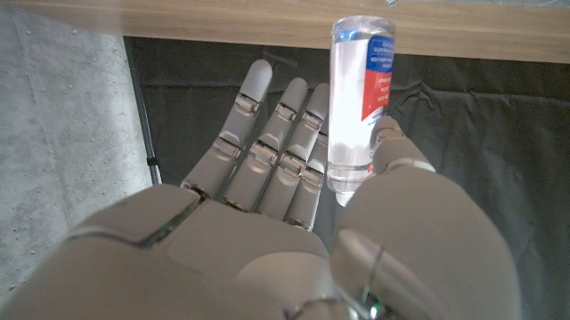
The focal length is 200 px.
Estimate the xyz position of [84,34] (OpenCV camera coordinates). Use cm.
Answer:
(-49.3, -29.6, 47.7)

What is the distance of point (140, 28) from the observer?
43.7cm

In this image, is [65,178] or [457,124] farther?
[457,124]

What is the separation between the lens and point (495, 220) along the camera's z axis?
1.913 ft

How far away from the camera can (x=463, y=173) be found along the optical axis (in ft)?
1.818

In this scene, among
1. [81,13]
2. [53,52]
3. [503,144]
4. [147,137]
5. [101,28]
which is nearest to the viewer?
[81,13]

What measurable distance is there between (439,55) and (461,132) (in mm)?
195

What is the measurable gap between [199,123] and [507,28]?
68.2cm

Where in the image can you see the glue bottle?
[358, 98]

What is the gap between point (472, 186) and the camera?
22.12 inches

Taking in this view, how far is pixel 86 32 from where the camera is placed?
0.482m

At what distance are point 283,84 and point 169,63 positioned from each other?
1.065 feet

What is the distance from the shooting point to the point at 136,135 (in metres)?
0.633

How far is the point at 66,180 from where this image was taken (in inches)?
18.13

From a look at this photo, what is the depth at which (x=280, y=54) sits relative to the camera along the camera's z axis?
0.519 metres

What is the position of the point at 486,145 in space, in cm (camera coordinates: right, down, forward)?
(52.9, -5.3, 52.8)

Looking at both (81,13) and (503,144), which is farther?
(503,144)

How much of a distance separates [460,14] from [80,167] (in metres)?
0.804
